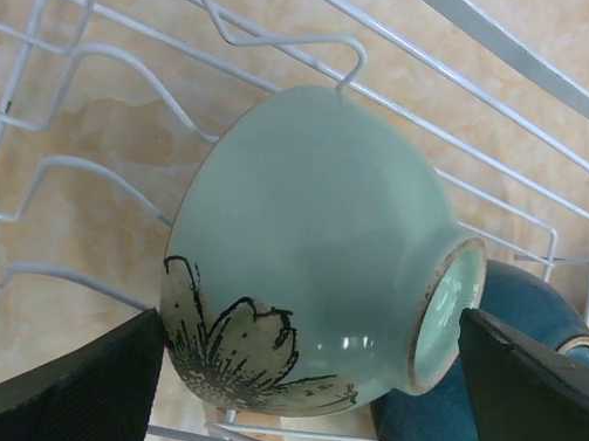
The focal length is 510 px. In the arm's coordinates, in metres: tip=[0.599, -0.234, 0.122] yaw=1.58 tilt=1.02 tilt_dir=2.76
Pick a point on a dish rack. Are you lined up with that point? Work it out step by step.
Dish rack: at (459, 5)
Going straight down, the gripper lands at: (311, 321)
Gap right in the picture: about 0.022 m
Gap up in the picture: about 0.085 m
Picture right, in the arm's axes = (cos(yaw), sin(yaw)) = (cos(1.58), sin(1.58)) = (-0.009, 1.000)
Picture up, in the arm's axes = (-sin(yaw), cos(yaw)) = (-1.000, -0.009)
Move = gap right * picture right + gap up * picture up = 0.022 * (-0.009, 1.000) + 0.085 * (-1.000, -0.009) = (-0.085, 0.021) m
Target = tip + move = (0.599, -0.234) + (-0.085, 0.021) = (0.514, -0.213) m
Length of the move = sqrt((-0.085)^2 + 0.021^2) = 0.088 m
Lined up (within 0.02 m)? 0.088 >= 0.02, so no
